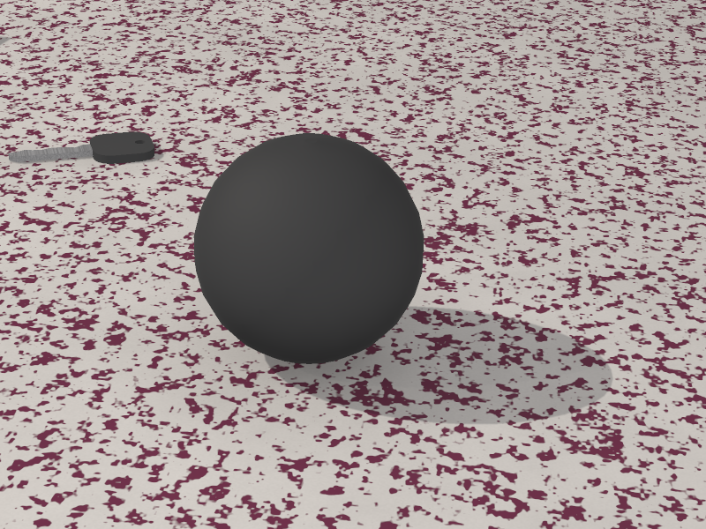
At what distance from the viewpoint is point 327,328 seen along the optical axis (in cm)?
39.8

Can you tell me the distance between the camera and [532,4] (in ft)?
2.56

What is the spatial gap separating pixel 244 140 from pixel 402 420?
21.8 cm

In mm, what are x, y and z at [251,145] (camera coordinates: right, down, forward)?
(-41, -48, 585)

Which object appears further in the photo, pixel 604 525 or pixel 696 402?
pixel 696 402

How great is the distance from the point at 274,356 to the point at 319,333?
21mm

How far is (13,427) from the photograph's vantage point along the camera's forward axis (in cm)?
39.4

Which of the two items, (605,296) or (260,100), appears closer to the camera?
(605,296)

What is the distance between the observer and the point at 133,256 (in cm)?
49.1

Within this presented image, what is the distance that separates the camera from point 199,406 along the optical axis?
0.41m

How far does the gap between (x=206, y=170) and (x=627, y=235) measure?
0.16m

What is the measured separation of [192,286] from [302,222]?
0.09 metres

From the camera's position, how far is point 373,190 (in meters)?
0.40

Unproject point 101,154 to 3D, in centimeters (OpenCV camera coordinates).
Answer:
(-9.7, -4.3, 56.3)

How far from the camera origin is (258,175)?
15.70 inches

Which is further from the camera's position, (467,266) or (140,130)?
(140,130)

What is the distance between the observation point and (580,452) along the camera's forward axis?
39.0cm
